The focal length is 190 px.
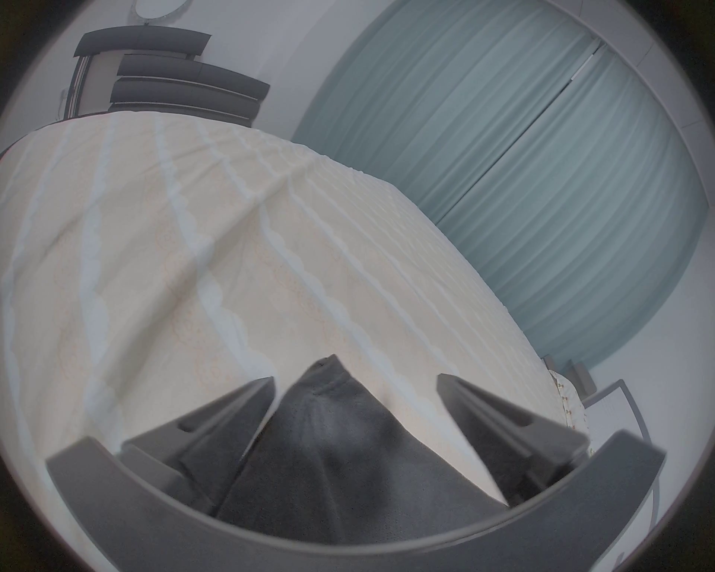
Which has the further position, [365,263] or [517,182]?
[517,182]

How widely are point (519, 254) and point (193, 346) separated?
4.554ft

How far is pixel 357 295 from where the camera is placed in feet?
0.61

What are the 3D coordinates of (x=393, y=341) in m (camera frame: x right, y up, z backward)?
(0.034, -0.052, -0.174)

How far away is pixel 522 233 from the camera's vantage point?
891 millimetres

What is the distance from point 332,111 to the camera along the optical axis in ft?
4.15

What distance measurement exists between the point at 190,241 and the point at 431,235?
27.47 inches

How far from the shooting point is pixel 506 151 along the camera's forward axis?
2.550ft

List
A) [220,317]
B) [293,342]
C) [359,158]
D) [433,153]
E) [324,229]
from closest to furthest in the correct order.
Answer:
[220,317] → [293,342] → [324,229] → [433,153] → [359,158]

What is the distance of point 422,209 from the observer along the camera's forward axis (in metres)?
1.16

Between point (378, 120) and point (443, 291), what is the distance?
1.41 metres

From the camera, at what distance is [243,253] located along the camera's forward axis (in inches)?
5.25

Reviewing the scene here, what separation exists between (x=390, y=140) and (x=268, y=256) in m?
1.40

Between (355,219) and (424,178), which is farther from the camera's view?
(424,178)

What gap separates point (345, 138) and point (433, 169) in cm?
76.1

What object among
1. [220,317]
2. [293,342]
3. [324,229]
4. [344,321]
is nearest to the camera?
[220,317]

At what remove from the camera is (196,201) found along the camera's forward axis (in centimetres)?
13.1

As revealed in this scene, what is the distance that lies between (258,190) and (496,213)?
1.23 m

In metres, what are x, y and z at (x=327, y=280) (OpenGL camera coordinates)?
(-0.027, 0.005, -0.172)

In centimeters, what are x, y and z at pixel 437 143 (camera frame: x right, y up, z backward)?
(49.7, 87.8, -96.1)

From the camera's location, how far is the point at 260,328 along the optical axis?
0.358 feet

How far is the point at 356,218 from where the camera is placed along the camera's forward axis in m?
0.31

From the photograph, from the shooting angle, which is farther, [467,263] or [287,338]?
[467,263]
